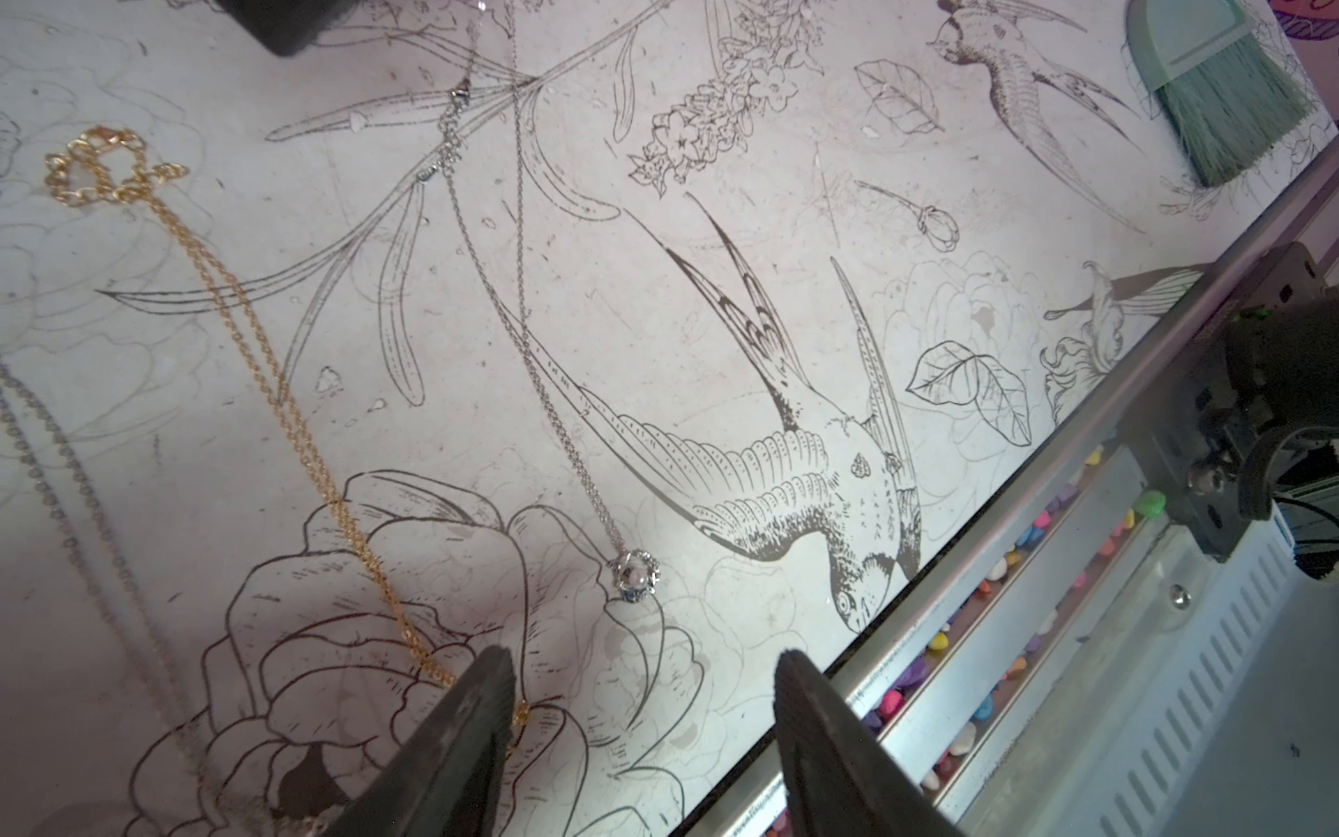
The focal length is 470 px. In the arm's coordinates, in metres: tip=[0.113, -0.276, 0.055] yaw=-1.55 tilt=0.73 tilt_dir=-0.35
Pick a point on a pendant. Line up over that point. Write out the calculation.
Pendant: pixel (634, 568)
Where the gripper would land: (599, 622)
Offset right in the picture ≈ 0.010 m
Offset up in the picture ≈ 0.014 m
Picture right, in the arm's axes = (cos(yaw), sin(yaw)) = (cos(-1.55), sin(-1.55)) = (0.021, -1.000)
Picture up, in the arm's axes = (-sin(yaw), cos(yaw)) = (1.000, 0.021)
Move = offset right · picture right + offset up · picture up = 0.010 · (0.021, -1.000) + 0.014 · (1.000, 0.021) = (0.014, -0.010) m
Goal = tip + move = (0.113, -0.276) + (0.014, -0.010) = (0.127, -0.286) m
Distance to move = √(0.014² + (-0.010)²) = 0.017 m
Lined up to begin with (within 0.02 m)? 0.017 < 0.02, so yes
